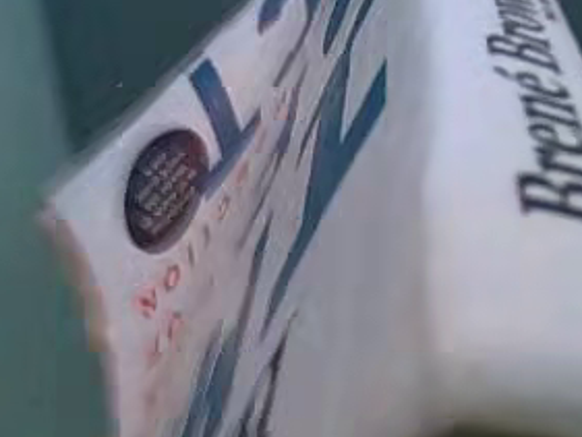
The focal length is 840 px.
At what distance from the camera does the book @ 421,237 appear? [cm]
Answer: 5.5 cm
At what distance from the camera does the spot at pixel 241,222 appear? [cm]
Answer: 14.3 cm
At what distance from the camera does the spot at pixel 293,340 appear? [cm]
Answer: 7.7 cm
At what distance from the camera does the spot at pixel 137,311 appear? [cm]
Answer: 17.5 cm
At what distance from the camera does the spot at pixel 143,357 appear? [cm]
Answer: 16.7 cm
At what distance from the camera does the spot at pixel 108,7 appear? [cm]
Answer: 94.8 cm
